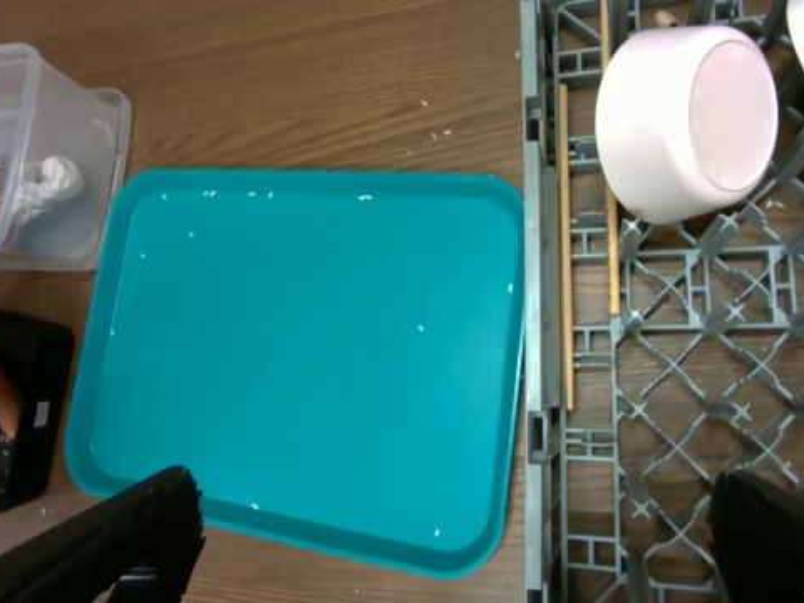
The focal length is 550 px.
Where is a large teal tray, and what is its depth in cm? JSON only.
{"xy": [305, 329], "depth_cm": 46.2}
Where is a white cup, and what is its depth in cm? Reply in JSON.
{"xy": [685, 111], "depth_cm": 28.0}
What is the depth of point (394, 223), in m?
0.46
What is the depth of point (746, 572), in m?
0.09
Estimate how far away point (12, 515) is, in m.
0.52
